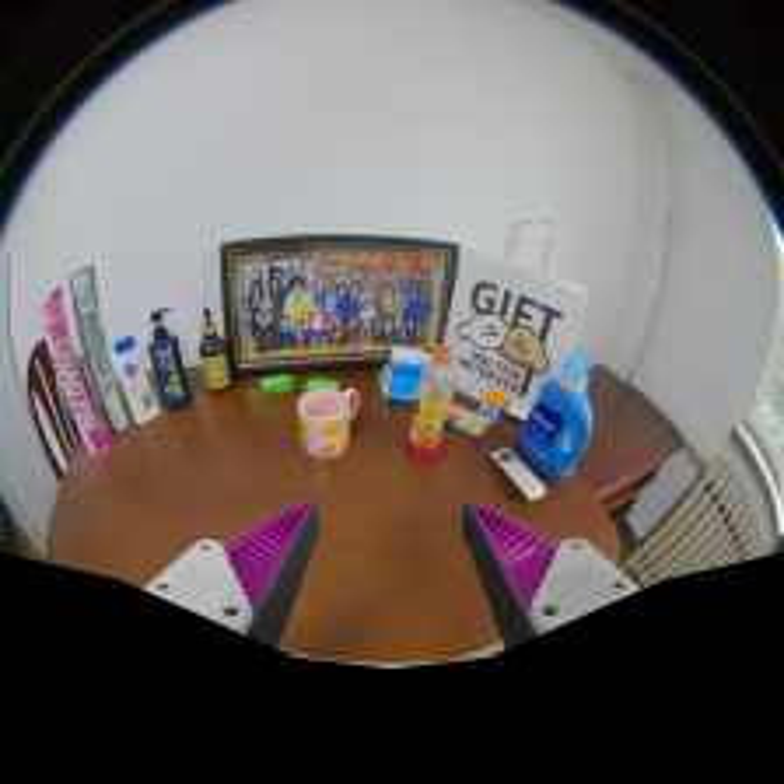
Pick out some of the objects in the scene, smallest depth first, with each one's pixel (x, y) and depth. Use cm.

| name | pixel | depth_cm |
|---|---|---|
| orange drink bottle | [435, 390] | 49.1 |
| pink mug | [323, 418] | 49.6 |
| blue detergent bottle | [554, 435] | 52.5 |
| dark blue pump bottle | [166, 355] | 52.9 |
| white remote control | [512, 467] | 54.5 |
| yellow black pump bottle | [215, 365] | 63.2 |
| white gift bag | [509, 327] | 64.0 |
| green small packet | [271, 386] | 69.1 |
| blue tissue pack | [400, 383] | 69.9 |
| framed group photo | [309, 302] | 72.4 |

